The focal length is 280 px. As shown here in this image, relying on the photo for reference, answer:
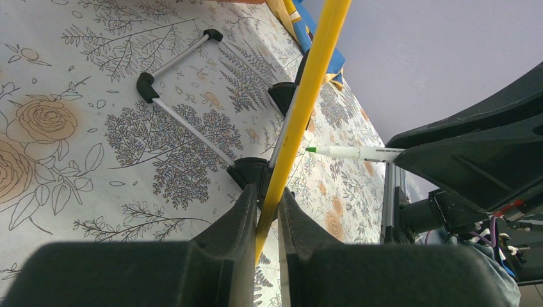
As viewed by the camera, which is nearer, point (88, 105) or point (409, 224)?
point (88, 105)

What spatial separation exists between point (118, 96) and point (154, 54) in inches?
2.67

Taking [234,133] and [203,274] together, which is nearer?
[203,274]

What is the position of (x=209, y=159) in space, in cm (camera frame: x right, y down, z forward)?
(-5.7, 0.3, 24.6)

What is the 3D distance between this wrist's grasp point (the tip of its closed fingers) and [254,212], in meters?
0.041

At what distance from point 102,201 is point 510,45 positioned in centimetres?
86.5

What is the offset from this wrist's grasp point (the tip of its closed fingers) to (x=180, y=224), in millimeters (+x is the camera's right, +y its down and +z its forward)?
(-64, 30, 48)

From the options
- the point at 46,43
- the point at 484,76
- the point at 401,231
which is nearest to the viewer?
the point at 46,43

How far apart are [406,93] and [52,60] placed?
0.783 meters

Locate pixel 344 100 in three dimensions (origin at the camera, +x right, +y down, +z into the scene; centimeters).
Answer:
(17.5, -13.7, 67.4)

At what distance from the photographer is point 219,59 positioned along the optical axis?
327 mm

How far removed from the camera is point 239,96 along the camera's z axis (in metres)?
0.328

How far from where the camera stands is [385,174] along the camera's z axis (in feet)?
2.211

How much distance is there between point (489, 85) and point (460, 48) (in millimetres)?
119

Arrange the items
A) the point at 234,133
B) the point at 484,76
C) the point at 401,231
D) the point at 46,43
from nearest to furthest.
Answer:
the point at 46,43
the point at 234,133
the point at 401,231
the point at 484,76

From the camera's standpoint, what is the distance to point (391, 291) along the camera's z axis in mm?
30

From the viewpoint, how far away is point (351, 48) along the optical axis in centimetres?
76.0

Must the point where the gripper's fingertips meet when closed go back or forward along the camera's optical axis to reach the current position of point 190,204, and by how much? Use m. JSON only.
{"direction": "forward", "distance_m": 0.062}

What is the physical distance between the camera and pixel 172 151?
0.720 ft

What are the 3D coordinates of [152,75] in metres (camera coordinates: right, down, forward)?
(-0.102, -0.068, 0.232)

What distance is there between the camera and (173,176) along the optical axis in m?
0.210

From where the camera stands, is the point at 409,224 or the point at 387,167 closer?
the point at 409,224

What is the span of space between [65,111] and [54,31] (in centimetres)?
6.3

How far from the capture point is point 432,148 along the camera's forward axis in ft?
0.580

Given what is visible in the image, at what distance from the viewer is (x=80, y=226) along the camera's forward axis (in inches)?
5.92

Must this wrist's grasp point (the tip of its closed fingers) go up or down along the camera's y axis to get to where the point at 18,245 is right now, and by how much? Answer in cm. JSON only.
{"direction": "down", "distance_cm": 2.4}

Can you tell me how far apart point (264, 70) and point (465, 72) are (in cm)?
58.5
